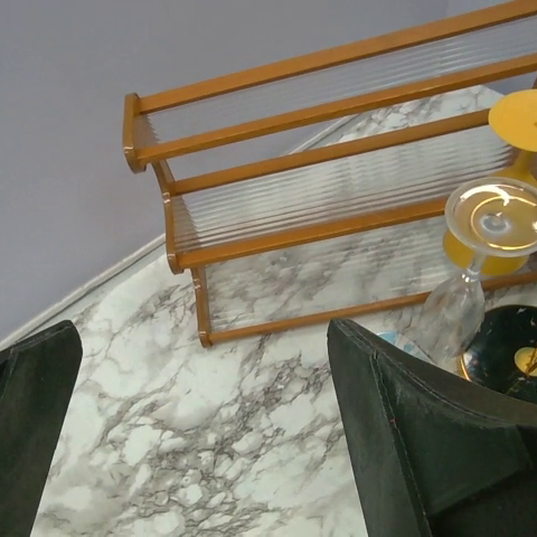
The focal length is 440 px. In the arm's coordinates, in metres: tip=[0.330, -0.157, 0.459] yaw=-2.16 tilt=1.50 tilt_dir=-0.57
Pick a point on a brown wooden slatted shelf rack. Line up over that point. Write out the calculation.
Brown wooden slatted shelf rack: pixel (281, 209)
Spot straight below the gripper: (297, 508)
Offset right in the image ≈ 0.023 m (as if seen from straight overhead; perspective puts the point's pixel left of the landing spot)
Offset up in the image ≈ 0.321 m
Image right, in the arm's axes = (cos(yaw), sin(yaw)) = (cos(-2.16), sin(-2.16)) = (-0.556, -0.831)
Image up, in the arm's axes = (-sin(yaw), cos(yaw)) = (0.831, -0.556)
Move = offset right × image right + offset up × image up = 0.023 × (-0.556, -0.831) + 0.321 × (0.831, -0.556) = (0.254, -0.198) m
Target = tip + move = (0.330, -0.157) + (0.254, -0.198) = (0.584, -0.355) m
Distance to move = √(0.254² + (-0.198)²) = 0.322 m
Lined up already (within 0.02 m)? 0.322 ≥ 0.02, so no
